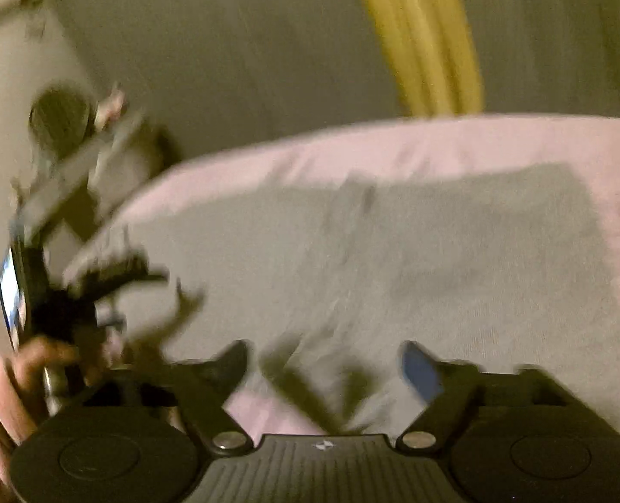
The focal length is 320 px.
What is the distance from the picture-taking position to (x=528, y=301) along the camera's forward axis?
0.643ft

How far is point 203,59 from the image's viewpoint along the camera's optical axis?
124.6cm

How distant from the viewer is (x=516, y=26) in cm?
72.5

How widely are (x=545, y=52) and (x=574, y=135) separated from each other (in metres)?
0.781

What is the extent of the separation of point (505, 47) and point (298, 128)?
3.084 ft

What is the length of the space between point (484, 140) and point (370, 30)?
2.750ft

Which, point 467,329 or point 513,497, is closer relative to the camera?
point 513,497

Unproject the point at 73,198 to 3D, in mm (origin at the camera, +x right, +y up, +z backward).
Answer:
(-1255, 298, -1350)

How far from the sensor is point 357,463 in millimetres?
49

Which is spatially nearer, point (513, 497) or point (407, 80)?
point (513, 497)

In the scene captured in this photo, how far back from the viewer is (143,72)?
54.17 inches

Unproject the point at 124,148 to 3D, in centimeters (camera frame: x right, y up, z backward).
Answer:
(-92.7, 52.4, -136.2)

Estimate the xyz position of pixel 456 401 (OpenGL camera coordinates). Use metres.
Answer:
(0.036, -0.037, -0.067)

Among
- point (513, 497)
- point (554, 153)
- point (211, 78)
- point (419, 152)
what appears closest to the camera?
point (513, 497)

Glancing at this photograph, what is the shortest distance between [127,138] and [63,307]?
56.21 inches

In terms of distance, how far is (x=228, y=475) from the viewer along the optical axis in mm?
45

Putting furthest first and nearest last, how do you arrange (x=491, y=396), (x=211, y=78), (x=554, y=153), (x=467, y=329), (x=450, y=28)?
(x=211, y=78) > (x=450, y=28) > (x=554, y=153) > (x=467, y=329) > (x=491, y=396)

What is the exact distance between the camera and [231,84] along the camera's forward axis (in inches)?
51.48

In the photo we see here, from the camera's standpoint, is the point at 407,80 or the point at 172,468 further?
the point at 407,80

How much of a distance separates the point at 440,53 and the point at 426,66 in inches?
3.02

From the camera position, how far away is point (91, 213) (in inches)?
55.99

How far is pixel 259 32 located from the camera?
42.73 inches

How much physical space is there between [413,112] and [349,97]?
261 mm
